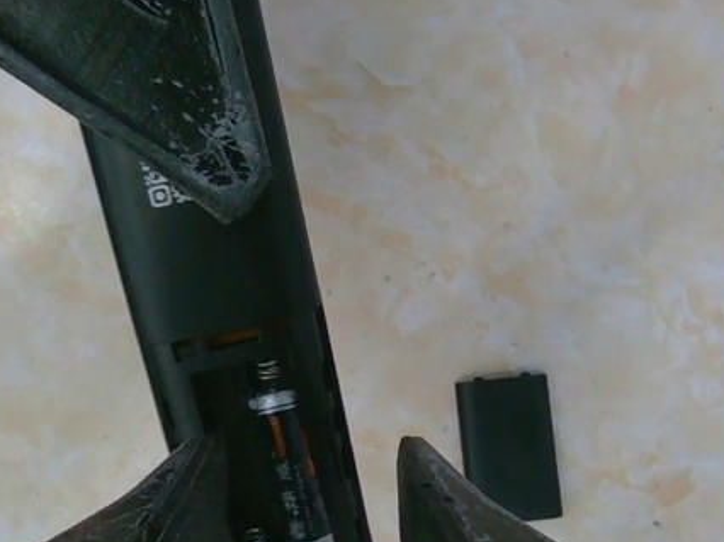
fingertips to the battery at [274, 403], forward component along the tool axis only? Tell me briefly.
Roughly 1.0 cm.
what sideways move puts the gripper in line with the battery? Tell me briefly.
Just about 0.7 cm left.
